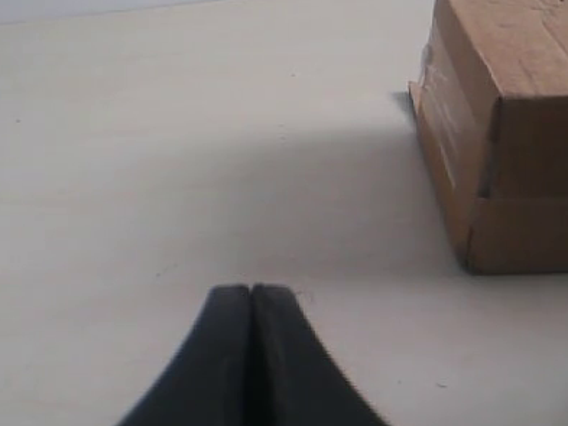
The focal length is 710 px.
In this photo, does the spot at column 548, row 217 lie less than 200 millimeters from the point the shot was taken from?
No

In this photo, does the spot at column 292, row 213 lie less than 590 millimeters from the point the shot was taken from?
Yes

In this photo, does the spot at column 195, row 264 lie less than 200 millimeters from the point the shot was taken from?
No

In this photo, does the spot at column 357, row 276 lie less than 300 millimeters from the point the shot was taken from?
No

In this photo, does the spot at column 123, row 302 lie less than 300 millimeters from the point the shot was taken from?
No

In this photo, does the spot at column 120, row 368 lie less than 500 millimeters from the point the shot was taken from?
Yes

